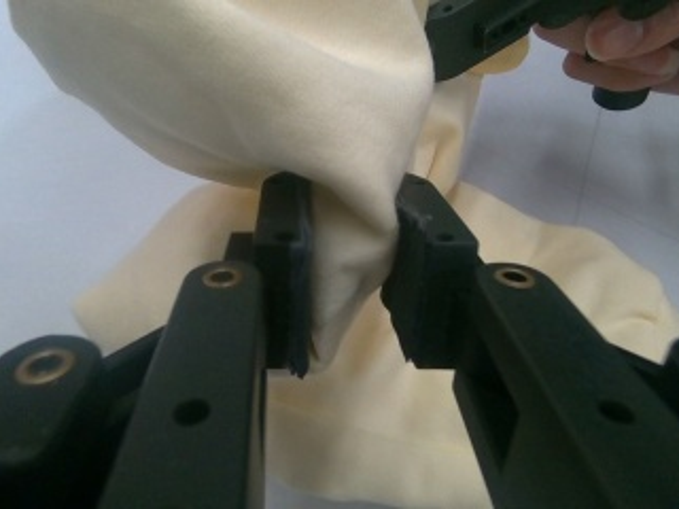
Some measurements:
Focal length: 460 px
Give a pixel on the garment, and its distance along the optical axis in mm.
x=287, y=96, 84 millimetres
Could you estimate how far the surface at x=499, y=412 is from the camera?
71 millimetres
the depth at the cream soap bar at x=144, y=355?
cream soap bar not found
